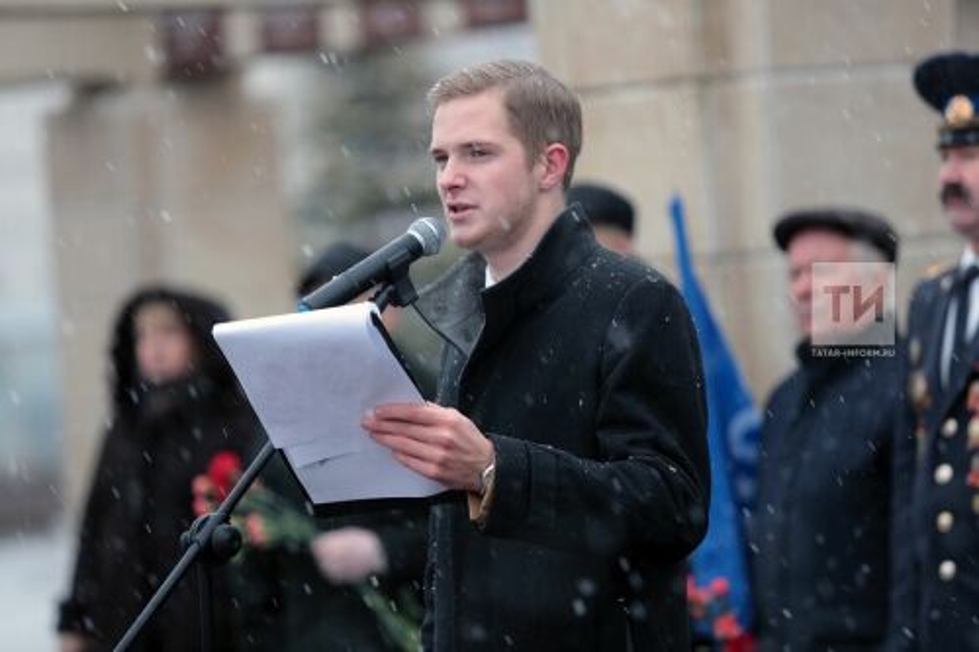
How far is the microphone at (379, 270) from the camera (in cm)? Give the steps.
Opposite edges: (300, 311), (436, 219)
True size across the line of sight ~ 27.3 cm
Apparent size = sqrt((436 - 300)**2 + (311 - 219)**2) = 164 px
Focal length ~ 3750 px
Distance = focal length * true size / apparent size = 3750 * 27.3 / 164 = 624.2 cm
